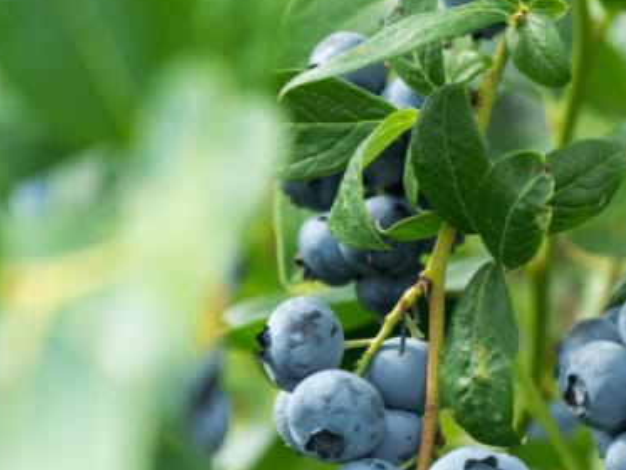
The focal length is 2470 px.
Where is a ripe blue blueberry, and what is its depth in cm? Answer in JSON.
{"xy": [336, 417], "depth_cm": 37.6}
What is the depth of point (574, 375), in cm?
41.1
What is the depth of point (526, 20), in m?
0.393
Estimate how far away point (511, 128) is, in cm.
62.3
